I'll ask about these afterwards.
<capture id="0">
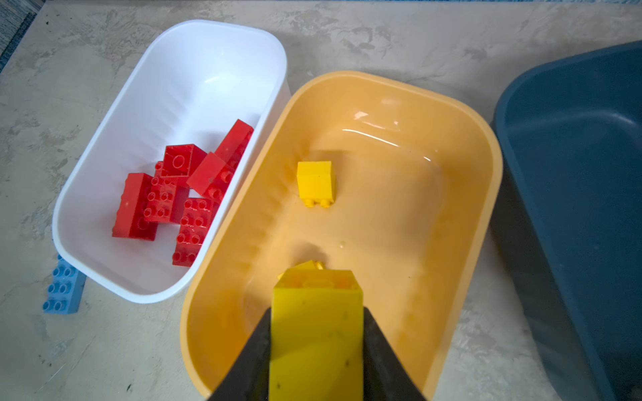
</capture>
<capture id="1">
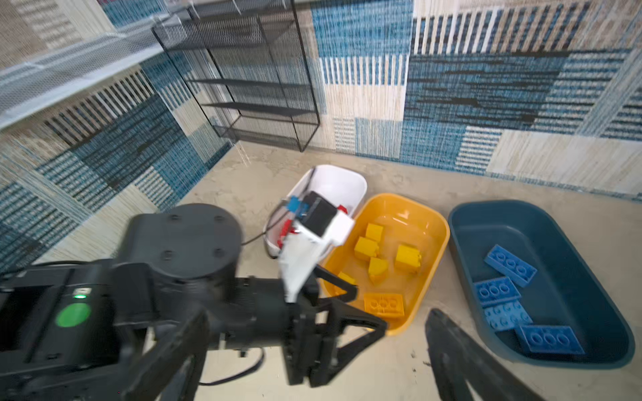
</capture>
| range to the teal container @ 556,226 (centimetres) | 38 |
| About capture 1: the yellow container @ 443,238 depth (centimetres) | 41 |
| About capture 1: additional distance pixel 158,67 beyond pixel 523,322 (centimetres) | 30 |
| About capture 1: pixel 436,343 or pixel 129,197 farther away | pixel 129,197 |
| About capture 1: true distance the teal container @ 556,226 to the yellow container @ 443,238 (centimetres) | 17 |
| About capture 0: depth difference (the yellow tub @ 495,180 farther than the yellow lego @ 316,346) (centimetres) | 7 |
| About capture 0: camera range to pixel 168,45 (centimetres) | 24 |
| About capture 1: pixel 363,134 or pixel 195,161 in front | pixel 363,134 |
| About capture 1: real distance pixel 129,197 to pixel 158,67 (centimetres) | 36 |
